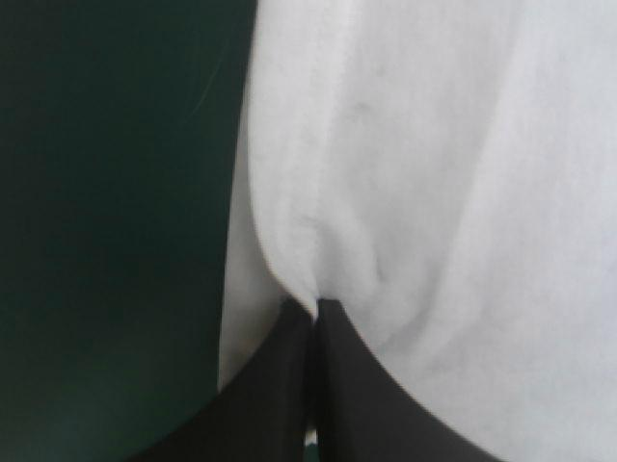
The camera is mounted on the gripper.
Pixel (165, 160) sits 9.6 centimeters from the camera.
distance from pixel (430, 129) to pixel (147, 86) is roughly 5.8 centimeters
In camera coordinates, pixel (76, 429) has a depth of 12.1 centimeters.
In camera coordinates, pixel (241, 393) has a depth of 7.7 centimeters.
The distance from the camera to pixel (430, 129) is 10.0 centimeters.
